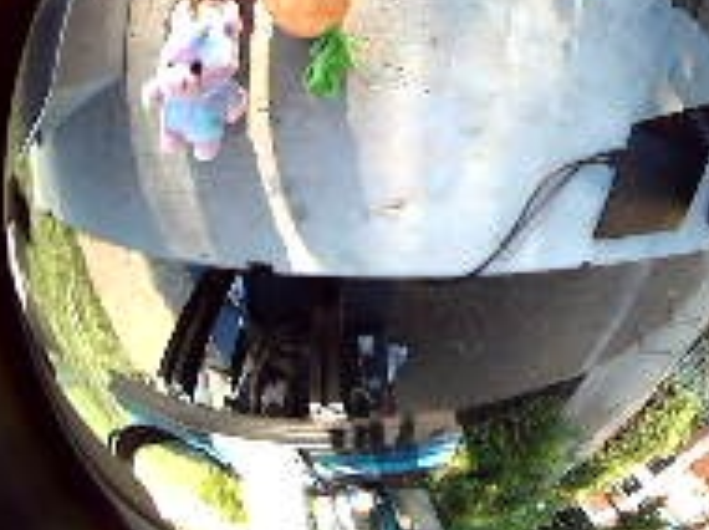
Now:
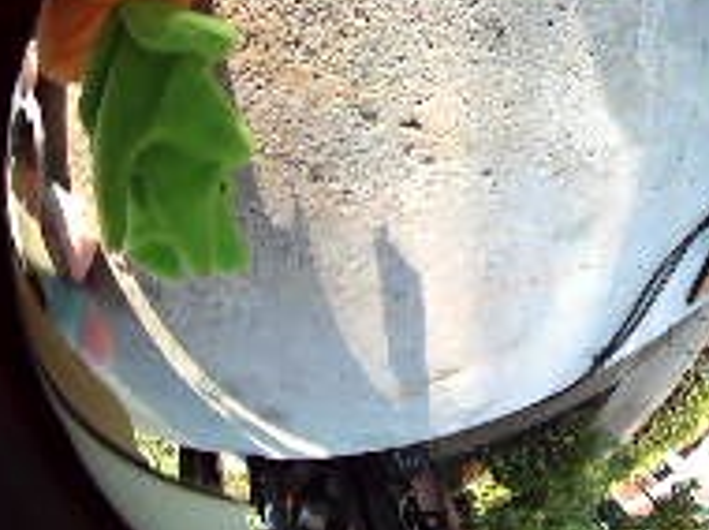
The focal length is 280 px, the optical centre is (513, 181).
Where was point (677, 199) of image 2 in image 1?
[555, 136]
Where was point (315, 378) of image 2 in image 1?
[335, 183]
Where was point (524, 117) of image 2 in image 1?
[446, 71]
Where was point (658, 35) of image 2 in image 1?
[524, 39]
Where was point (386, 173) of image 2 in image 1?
[391, 84]
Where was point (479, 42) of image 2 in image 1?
[429, 42]
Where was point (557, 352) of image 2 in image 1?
[471, 220]
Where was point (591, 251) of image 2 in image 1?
[485, 147]
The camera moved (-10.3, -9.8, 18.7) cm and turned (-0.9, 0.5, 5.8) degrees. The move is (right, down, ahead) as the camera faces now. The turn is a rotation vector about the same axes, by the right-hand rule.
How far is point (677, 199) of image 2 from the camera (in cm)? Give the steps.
In image 1: (555, 136)
Lens distortion: too large to triangulate
Estimated depth ≈ 23.0 cm
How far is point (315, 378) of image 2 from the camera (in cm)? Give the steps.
In image 1: (335, 183)
Lens distortion: too large to triangulate
Estimated depth ≈ 12.1 cm
